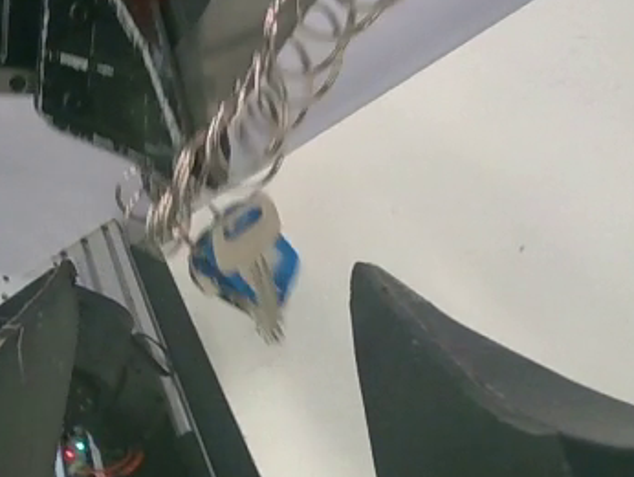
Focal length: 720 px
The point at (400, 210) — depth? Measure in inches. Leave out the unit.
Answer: 27.1
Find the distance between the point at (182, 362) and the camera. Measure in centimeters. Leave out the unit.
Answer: 65.3
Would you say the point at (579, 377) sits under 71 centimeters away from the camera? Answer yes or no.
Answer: Yes.
